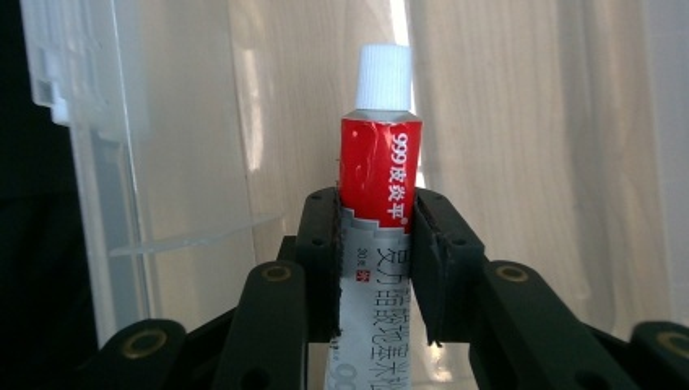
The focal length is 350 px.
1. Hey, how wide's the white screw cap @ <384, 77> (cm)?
1.4 cm wide.
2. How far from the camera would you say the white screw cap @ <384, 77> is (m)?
0.093 m or so.
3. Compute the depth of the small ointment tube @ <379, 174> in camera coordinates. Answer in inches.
3.6 in.
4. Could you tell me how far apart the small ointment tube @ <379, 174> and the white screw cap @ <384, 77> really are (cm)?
Estimated: 2.6 cm.
